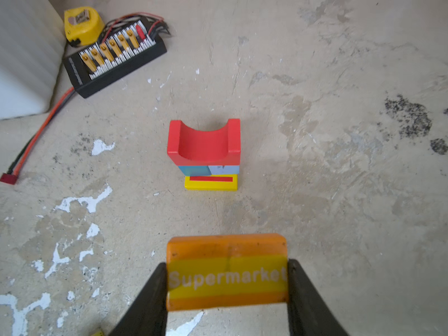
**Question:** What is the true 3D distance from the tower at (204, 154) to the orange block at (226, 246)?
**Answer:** 0.087 m.

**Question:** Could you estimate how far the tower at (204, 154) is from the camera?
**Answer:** 0.164 m.

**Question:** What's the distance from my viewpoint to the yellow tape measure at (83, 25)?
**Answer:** 0.291 m.

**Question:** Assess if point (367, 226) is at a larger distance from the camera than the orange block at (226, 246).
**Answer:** Yes.

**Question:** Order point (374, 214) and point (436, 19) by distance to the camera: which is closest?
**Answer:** Point (374, 214).

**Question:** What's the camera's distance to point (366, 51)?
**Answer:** 0.266 m.

